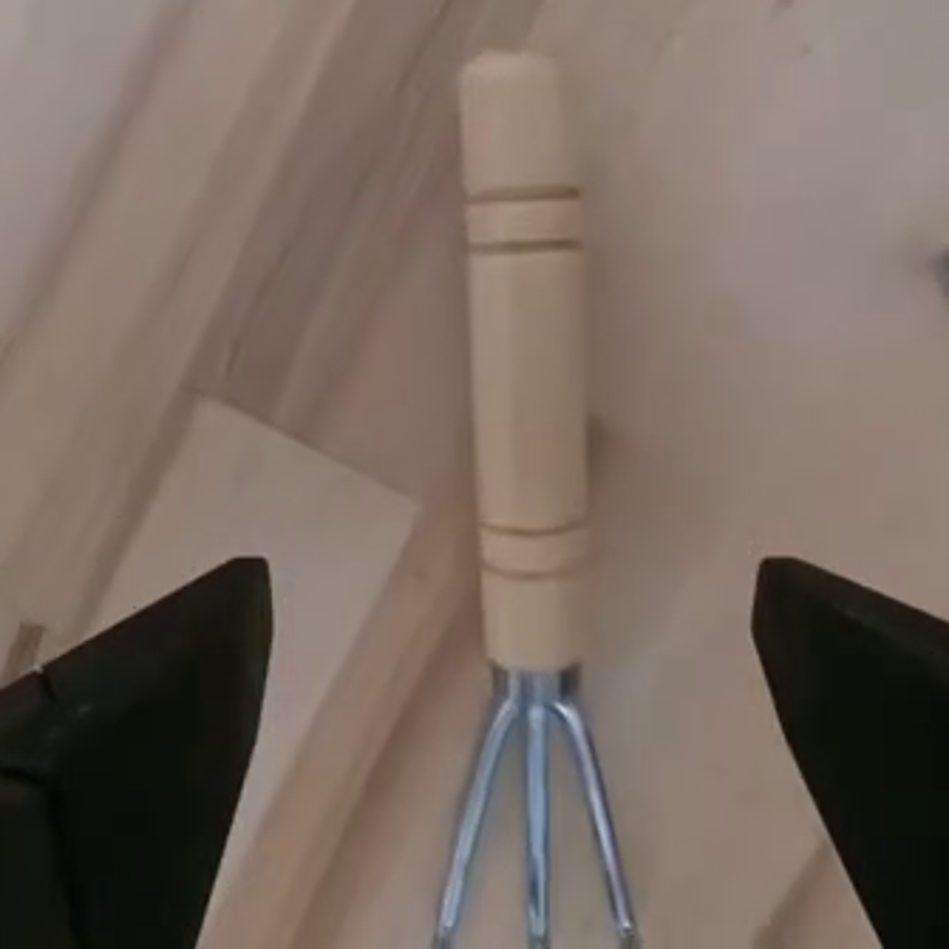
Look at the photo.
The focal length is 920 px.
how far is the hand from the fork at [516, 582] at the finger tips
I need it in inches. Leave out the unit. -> 1.4
